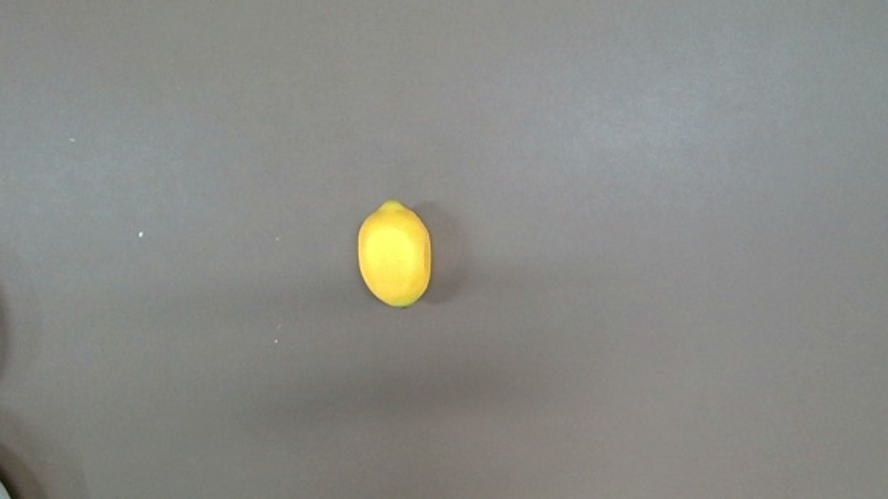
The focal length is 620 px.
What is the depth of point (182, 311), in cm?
59.1
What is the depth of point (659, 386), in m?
0.580
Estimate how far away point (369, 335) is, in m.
0.586
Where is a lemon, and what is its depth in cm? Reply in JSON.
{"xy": [394, 246], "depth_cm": 51.7}
